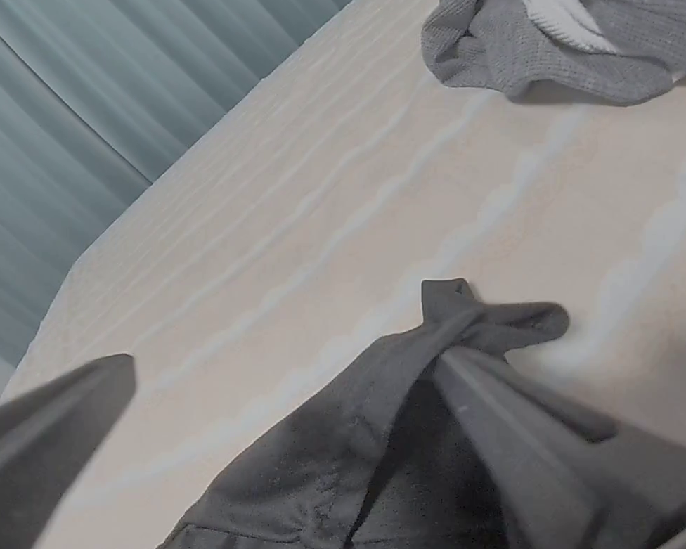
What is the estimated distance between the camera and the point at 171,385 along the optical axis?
26.1 centimetres

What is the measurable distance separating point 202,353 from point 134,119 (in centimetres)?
124.2

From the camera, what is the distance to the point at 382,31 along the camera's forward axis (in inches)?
17.86

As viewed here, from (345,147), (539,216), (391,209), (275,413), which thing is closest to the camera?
(539,216)

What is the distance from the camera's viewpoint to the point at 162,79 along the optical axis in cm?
105.8

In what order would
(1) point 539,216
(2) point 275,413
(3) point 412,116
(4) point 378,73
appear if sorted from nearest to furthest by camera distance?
(1) point 539,216
(2) point 275,413
(3) point 412,116
(4) point 378,73

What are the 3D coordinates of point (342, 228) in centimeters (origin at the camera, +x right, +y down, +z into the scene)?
(0.0, -3.1, 25.0)

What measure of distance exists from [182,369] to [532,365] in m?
0.236

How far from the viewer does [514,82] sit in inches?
7.17

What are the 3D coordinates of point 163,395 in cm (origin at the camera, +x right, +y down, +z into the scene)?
(-13.1, 9.8, 26.0)

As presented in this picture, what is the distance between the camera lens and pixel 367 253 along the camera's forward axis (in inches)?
8.70

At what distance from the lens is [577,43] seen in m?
0.159

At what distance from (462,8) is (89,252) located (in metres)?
1.184

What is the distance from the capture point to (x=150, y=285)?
0.423m

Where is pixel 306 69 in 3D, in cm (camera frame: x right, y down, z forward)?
(-5.9, -38.3, 61.2)

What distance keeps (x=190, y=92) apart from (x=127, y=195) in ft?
1.681

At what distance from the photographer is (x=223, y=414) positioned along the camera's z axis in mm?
212

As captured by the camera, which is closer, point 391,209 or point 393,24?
point 391,209

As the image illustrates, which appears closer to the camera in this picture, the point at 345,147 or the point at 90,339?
the point at 345,147

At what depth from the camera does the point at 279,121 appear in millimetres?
511

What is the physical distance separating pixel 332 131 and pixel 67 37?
125.6cm

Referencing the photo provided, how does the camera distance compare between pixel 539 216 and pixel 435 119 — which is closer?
pixel 539 216

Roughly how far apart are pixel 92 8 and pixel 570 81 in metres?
1.419
